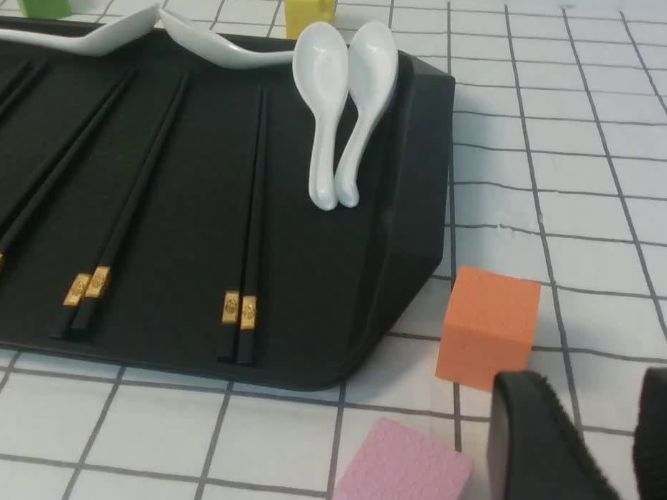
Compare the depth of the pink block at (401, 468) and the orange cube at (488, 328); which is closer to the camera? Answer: The pink block
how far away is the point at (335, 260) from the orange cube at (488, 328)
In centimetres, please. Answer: About 10.7 cm
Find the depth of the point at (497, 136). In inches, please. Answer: About 17.4 in
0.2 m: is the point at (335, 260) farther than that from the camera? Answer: Yes
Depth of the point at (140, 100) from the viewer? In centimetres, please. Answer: About 47.8 cm
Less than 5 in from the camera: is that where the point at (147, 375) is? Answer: No
